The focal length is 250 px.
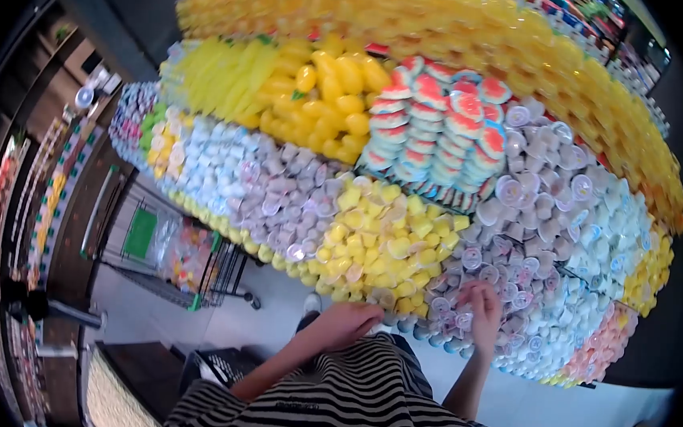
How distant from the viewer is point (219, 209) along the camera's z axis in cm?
67.4

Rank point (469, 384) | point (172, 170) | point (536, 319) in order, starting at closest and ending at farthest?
point (469, 384) → point (536, 319) → point (172, 170)

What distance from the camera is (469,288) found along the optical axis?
0.40 meters

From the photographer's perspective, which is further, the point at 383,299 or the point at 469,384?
the point at 383,299

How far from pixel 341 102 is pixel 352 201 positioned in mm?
228

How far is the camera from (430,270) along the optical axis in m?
0.55

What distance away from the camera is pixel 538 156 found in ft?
1.19

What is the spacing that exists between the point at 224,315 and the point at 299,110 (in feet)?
4.87

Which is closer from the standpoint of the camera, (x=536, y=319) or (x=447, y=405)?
(x=447, y=405)

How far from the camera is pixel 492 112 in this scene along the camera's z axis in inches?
15.94

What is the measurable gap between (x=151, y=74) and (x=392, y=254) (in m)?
1.29

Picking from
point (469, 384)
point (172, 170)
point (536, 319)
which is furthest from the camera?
point (172, 170)

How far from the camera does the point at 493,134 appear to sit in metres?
0.38

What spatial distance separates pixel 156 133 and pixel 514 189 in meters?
1.12

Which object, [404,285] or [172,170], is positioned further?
[172,170]

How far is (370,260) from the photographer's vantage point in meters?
0.58

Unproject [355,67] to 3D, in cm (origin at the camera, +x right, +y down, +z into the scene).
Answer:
(3.0, -30.1, 44.2)

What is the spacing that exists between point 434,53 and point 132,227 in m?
1.52

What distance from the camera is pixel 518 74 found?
0.38 metres

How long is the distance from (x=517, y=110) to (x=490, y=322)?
16.47 inches

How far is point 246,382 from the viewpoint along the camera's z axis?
36.2cm

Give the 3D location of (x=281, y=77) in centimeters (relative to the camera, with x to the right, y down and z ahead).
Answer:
(-13.9, -32.3, 50.6)

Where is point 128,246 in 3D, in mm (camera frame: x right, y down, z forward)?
(-1166, 170, 968)
